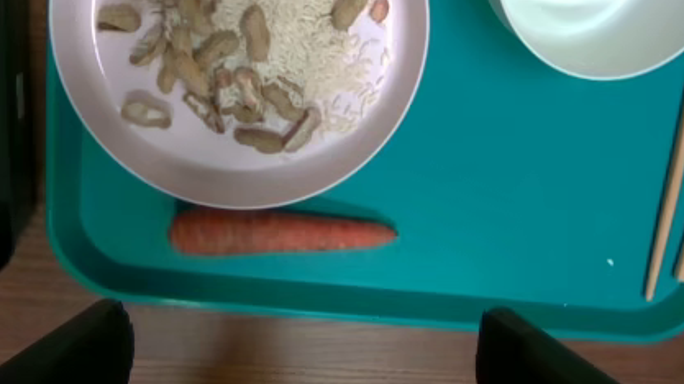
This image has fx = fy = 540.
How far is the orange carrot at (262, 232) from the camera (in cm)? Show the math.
Actual span ≈ 12.8 cm
Edges: (169, 232), (394, 232)
Span in the image = 394 − 169 = 225 px
Depth = focal length × actual span / span in the image = 540 × 12.8 / 225 = 30.7 cm
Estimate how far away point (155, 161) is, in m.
0.287
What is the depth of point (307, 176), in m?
0.295
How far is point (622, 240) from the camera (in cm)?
33.7
